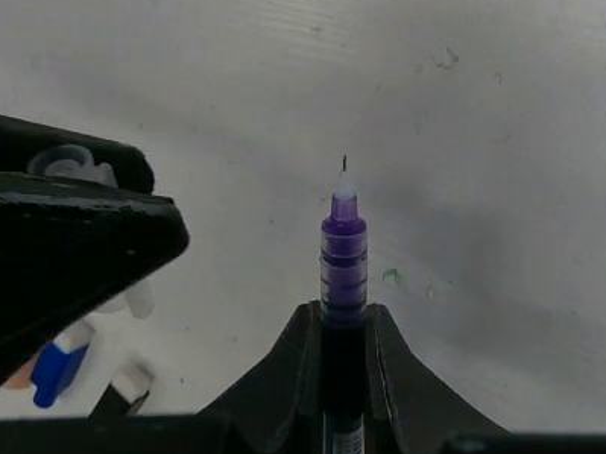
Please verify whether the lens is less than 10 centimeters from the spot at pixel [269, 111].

no

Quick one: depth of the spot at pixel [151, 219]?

The depth of the spot at pixel [151, 219] is 11.5 centimeters.

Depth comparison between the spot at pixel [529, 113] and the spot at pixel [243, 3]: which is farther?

In this photo, of the spot at pixel [529, 113] and the spot at pixel [243, 3], the more distant one is the spot at pixel [243, 3].

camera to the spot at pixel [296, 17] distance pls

Measured from the camera, the spot at pixel [296, 17] is 18.7 centimeters away.

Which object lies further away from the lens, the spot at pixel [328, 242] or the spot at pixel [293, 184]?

Of the two, the spot at pixel [328, 242] and the spot at pixel [293, 184], the farther is the spot at pixel [293, 184].

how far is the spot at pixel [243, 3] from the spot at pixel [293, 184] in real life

A string stretched from the spot at pixel [293, 184] to the spot at pixel [243, 3] would measure 6.1 centimeters.

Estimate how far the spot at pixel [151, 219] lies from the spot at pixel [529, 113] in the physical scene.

From the spot at pixel [529, 113] to the spot at pixel [151, 219] it is 10.8 centimeters.

